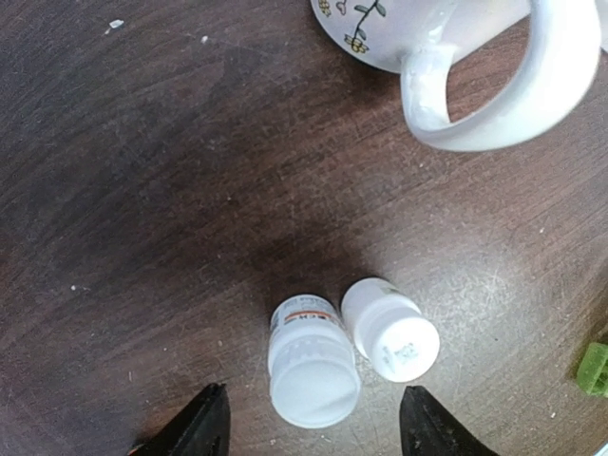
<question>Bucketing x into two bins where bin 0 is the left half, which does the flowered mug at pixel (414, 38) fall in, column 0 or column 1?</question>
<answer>column 1</answer>
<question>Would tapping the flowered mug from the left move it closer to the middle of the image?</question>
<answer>no</answer>
